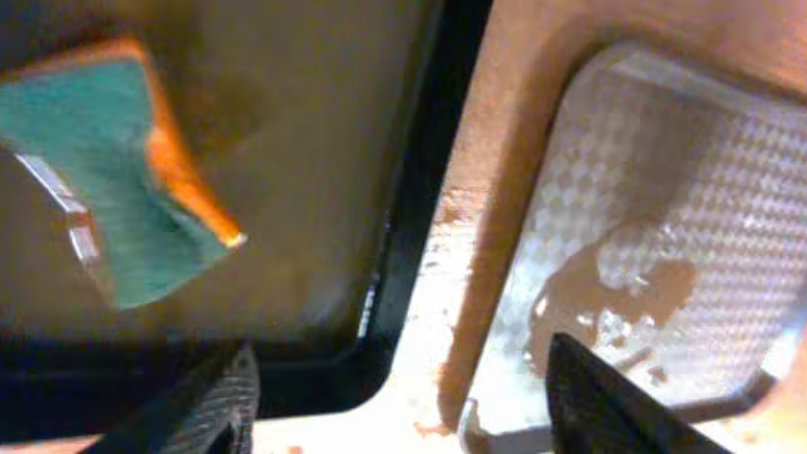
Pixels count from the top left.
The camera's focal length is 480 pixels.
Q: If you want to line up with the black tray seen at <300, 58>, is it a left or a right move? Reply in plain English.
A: Left.
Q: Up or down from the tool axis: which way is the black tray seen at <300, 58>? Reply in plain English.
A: It's up.
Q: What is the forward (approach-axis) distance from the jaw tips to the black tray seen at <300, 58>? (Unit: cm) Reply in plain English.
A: It's 15.1 cm.
